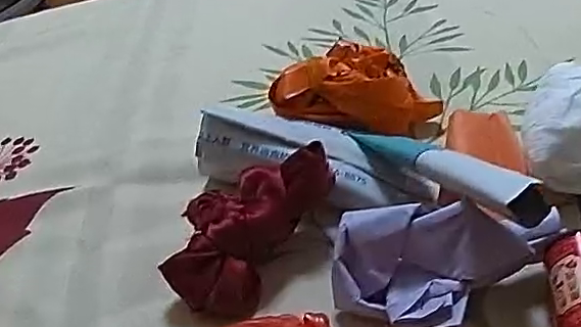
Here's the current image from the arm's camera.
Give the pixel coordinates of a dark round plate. I can't answer that: there isn't a dark round plate in the photo.
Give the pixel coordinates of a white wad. (574, 129)
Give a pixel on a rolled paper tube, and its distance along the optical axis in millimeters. (366, 159), 224 millimeters
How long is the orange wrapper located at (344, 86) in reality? approximately 67 millimeters
